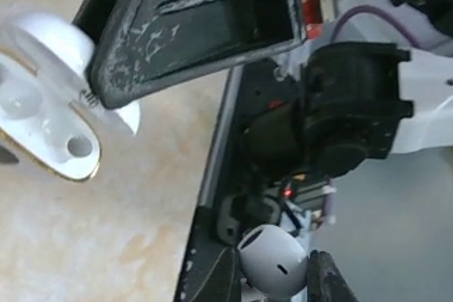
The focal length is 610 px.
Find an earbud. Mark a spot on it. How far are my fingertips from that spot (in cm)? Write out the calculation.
Where the fingertips would meet: pixel (277, 267), depth ≈ 14.9 cm
Earbud: pixel (274, 257), depth ≈ 14.4 cm
Forward = object depth - fingertip depth = 14.4 - 14.9 = -0.5 cm
Right of the fingertips ≈ -0.1 cm
Down from the fingertips ≈ -0.3 cm
Straight-line distance = √(forward² + right² + down²) = √((-0.5)² + (-0.1)² + (-0.3)²) = 0.6 cm
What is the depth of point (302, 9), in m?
0.221
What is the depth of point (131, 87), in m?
0.188
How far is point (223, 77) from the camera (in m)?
0.538
